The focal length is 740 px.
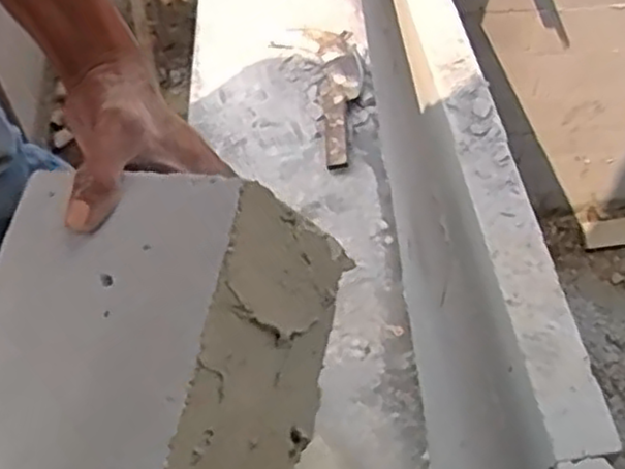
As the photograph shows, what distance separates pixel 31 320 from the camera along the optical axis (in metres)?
0.393

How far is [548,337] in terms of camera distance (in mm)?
1043

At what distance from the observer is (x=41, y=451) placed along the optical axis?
360 millimetres

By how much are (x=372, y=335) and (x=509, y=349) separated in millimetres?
254

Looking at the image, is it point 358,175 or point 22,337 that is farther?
point 358,175

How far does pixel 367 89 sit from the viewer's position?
1216 millimetres

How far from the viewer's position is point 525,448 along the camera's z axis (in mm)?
1028

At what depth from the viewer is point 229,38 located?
1341mm

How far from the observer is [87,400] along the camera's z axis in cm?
35.6

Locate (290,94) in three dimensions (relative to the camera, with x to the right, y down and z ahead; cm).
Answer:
(-3.0, -22.9, 123.9)

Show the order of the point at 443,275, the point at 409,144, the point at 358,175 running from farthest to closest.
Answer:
the point at 409,144 → the point at 443,275 → the point at 358,175

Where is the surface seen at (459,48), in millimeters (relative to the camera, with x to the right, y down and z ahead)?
(296, -372, 1466)

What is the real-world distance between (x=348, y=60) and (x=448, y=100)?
24.6 cm

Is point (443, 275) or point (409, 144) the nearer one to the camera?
point (443, 275)

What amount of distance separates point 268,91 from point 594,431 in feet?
2.399

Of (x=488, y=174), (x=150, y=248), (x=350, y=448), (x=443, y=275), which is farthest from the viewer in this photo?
(x=443, y=275)

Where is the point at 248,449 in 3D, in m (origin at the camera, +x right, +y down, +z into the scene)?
(-0.028, 0.101, 0.353)

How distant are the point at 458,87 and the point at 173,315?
3.730 ft

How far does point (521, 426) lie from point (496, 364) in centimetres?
13.2

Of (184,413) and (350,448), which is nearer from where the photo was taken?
(184,413)

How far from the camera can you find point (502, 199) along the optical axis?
1.208 m

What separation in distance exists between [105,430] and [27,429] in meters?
0.049

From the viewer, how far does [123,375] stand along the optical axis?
35.1 cm
